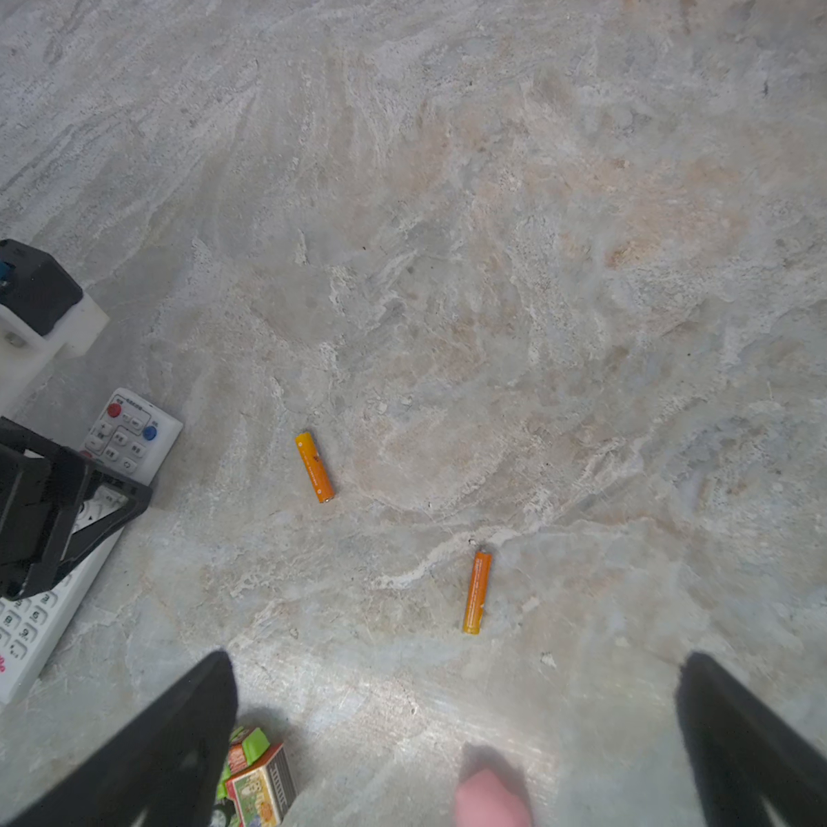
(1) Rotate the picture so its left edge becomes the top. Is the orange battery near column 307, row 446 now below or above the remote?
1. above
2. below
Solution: 2.
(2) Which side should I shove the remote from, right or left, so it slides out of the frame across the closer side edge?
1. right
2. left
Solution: 1.
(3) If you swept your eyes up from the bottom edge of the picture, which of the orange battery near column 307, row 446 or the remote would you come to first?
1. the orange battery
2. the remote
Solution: 2.
